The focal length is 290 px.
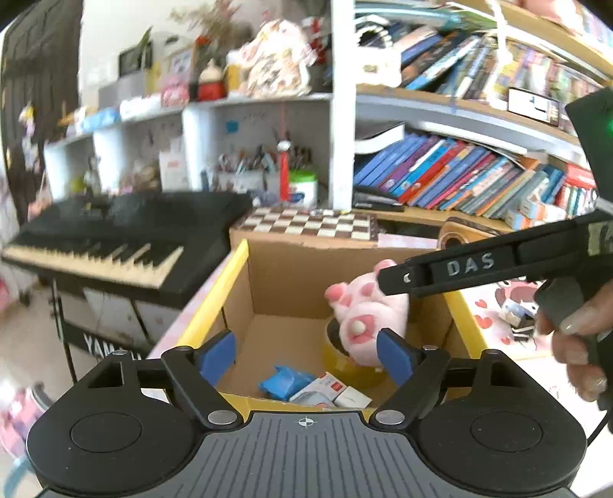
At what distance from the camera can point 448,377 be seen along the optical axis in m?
0.082

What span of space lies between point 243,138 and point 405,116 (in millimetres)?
517

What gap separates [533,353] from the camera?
305 millimetres

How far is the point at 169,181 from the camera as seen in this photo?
30.41 inches

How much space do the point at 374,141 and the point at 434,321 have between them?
0.443m

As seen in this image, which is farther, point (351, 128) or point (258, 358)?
point (351, 128)

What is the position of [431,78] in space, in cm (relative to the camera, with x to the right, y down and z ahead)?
(28.2, -42.5, 50.9)

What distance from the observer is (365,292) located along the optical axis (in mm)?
274

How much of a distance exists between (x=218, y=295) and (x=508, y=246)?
23.3cm

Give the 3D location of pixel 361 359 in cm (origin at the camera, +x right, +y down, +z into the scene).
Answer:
(4.8, 8.5, 24.4)

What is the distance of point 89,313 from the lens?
1089mm

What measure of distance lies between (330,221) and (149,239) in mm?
394

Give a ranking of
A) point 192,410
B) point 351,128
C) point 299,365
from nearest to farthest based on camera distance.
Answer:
point 192,410, point 299,365, point 351,128

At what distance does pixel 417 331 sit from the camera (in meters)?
0.359

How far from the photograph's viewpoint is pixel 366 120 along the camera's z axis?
2.499 ft

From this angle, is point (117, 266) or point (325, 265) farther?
point (117, 266)

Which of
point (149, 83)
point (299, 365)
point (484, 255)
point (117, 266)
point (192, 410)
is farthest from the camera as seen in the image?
point (149, 83)

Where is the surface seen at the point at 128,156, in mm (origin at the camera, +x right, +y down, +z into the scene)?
(-680, -412, 875)

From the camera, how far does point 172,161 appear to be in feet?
2.435

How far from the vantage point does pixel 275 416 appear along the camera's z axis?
0.198 feet

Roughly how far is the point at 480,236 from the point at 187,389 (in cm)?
52.5

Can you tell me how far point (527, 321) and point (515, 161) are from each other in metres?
0.484

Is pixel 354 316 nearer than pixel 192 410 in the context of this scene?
No
